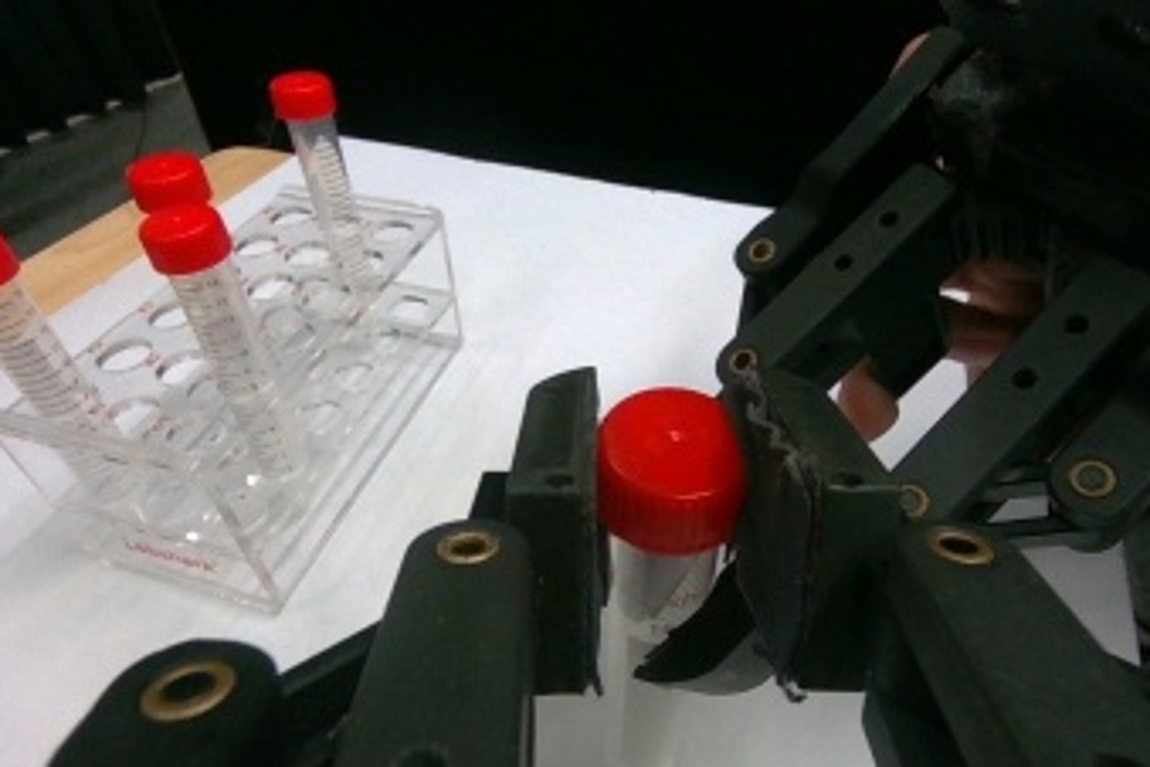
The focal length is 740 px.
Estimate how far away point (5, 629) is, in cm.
24.9
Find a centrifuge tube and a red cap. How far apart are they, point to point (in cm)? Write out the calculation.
Centrifuge tube: at (184, 229), depth ≈ 19.3 cm
Red cap: at (673, 466), depth ≈ 8.2 cm
Difference in the image plane ≈ 12.9 cm
Depth difference = 19.3 - 8.2 = 11.1 cm
Total distance = √(difference in the image plane² + depth difference²) = √(12.9² + 11.1²) = 17.0 cm
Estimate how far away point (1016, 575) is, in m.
0.065
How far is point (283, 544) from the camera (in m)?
0.256
